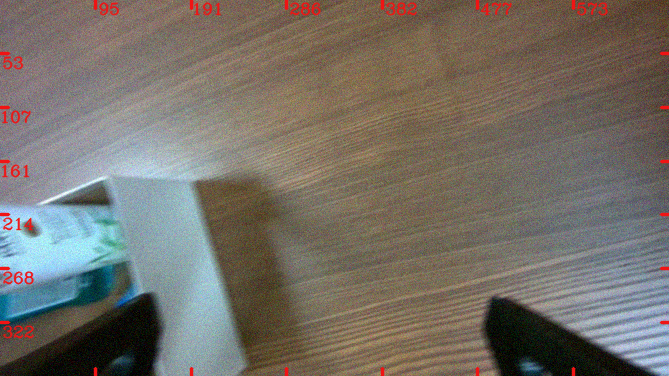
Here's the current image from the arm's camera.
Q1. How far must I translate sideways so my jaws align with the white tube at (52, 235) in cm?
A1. left: 18.5 cm

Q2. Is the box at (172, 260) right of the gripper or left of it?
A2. left

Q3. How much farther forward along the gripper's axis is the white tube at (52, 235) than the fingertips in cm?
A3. 11.6 cm

